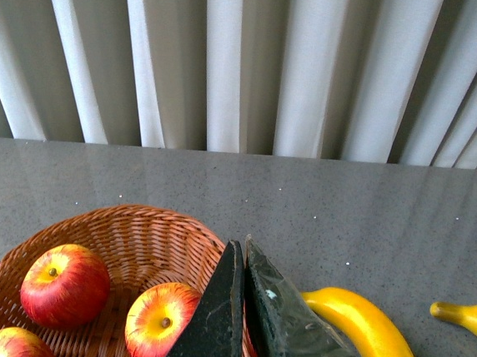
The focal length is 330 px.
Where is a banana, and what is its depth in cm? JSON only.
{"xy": [387, 354], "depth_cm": 27.1}
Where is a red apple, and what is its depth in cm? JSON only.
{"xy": [161, 313], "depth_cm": 25.2}
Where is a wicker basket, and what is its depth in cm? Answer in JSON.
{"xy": [148, 245], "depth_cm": 37.7}
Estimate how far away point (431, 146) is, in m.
0.58
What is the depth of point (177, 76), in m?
0.57
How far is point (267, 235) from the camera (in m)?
0.45
